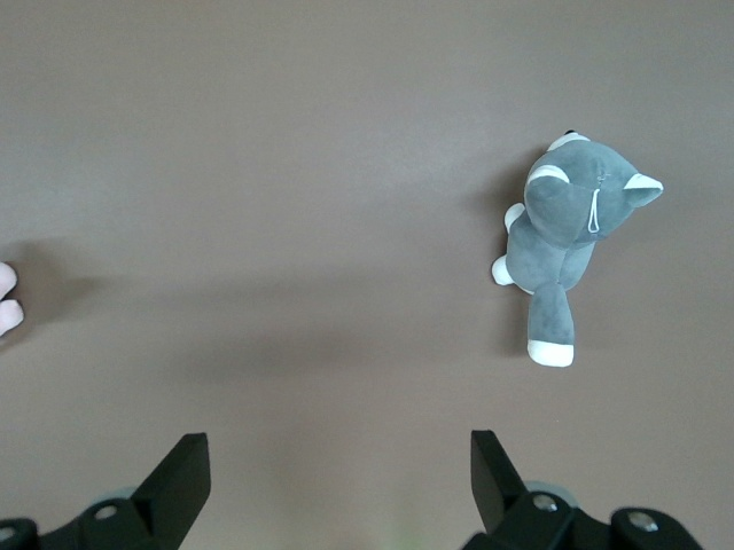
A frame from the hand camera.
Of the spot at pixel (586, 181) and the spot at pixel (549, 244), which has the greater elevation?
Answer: spot at pixel (586, 181)
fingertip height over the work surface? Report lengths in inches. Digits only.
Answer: 18.2
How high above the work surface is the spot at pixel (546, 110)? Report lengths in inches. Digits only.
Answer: 0.0
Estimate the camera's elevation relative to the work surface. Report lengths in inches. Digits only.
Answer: 24.2
